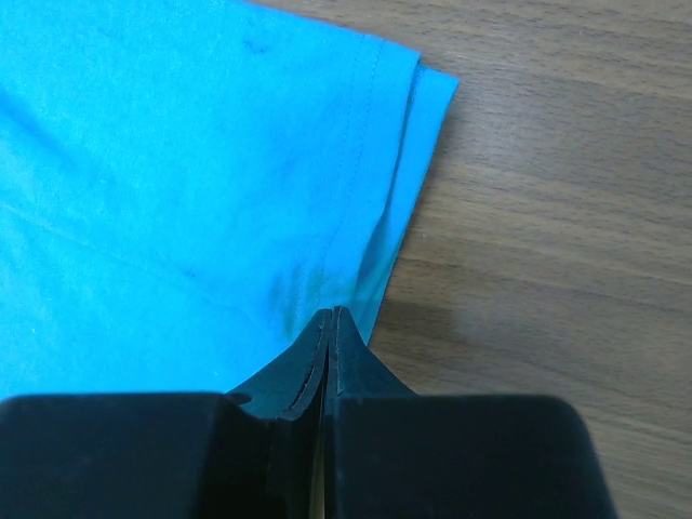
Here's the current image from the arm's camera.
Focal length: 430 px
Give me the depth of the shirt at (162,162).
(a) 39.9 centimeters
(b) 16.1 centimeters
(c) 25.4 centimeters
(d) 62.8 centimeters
b
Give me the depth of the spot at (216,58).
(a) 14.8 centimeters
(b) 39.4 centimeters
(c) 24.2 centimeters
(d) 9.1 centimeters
a
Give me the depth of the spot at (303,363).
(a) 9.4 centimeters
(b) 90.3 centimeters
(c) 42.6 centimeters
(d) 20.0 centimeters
a
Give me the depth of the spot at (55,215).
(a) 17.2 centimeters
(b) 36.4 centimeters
a
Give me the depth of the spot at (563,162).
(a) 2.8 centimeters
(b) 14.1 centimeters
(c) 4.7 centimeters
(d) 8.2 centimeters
b
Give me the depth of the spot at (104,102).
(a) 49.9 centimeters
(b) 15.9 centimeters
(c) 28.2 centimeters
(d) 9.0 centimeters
b
